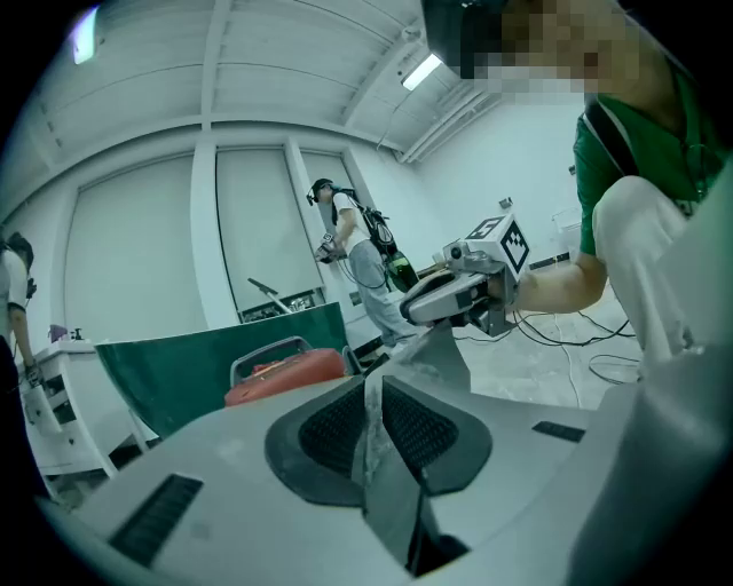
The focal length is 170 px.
1. Is the spot at 409,189 out past 20ft from the camera?
nope
2. Is the spot at 379,183 out past 20ft from the camera?
nope
3. Is the spot at 238,215 out past 2ft from the camera?
yep
4. Is the spot at 488,268 out past 0.42ft from the camera?
yep
